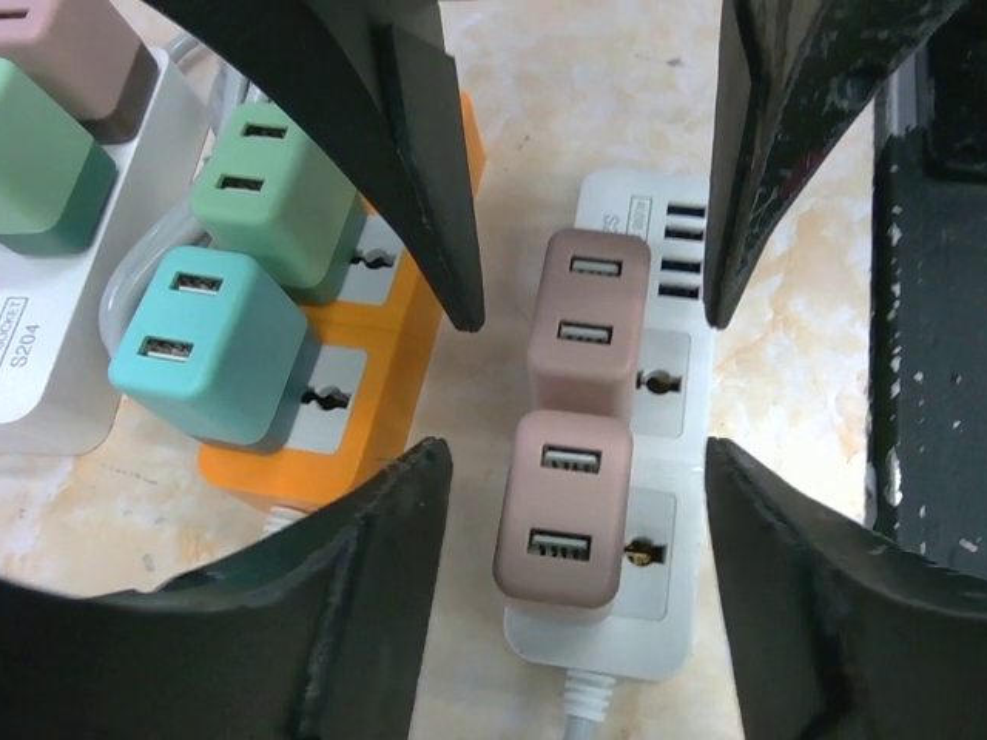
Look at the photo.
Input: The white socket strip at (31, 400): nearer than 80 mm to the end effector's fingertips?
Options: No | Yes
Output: No
